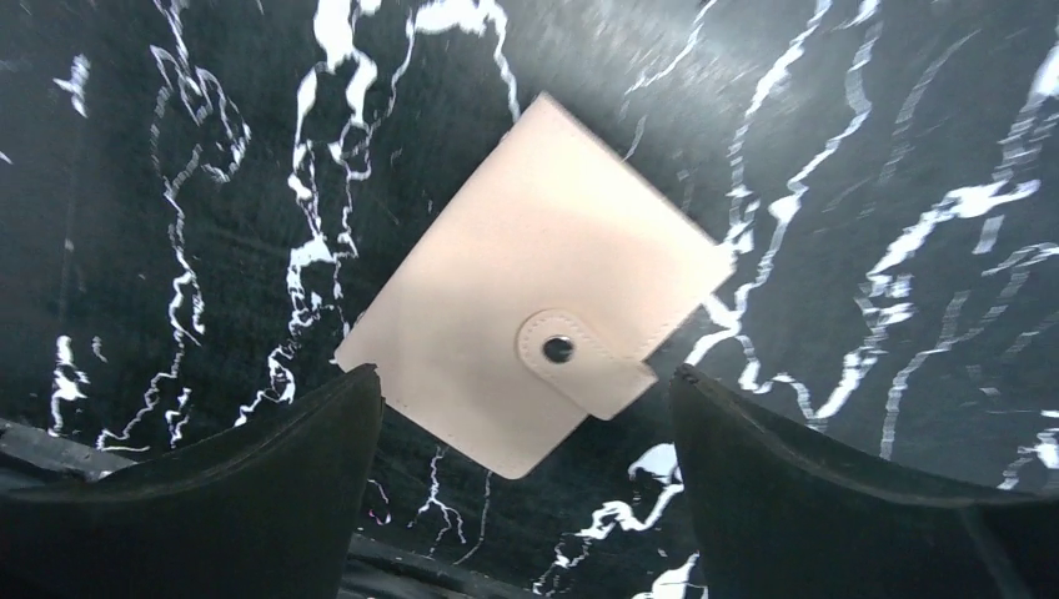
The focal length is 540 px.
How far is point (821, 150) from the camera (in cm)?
15.8
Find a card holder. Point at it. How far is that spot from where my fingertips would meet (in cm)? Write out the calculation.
Where the fingertips would meet: at (523, 374), depth: about 14.9 cm
Card holder: at (561, 268), depth: about 16.0 cm
Ahead = object depth - fingertip depth = 16.0 - 14.9 = 1.1 cm
Right of the fingertips: about 1.1 cm
Down from the fingertips: about -3.0 cm
Distance = sqrt(ahead^2 + right^2 + down^2) = sqrt(1.1^2 + 1.1^2 + (-3.0)^2) = 3.4 cm
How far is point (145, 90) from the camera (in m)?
0.16
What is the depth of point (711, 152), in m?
0.16
